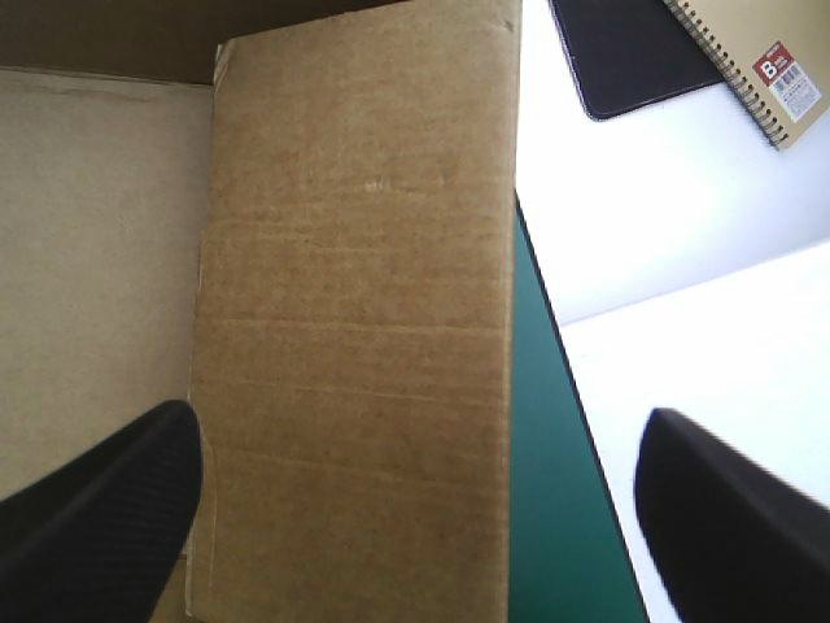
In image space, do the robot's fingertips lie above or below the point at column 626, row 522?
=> above
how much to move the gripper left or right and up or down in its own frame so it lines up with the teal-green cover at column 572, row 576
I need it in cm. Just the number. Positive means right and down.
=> [+6.2, +12.8]
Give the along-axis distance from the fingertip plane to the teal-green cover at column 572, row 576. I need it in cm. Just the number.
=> 9.6
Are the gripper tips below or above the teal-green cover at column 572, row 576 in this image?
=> above
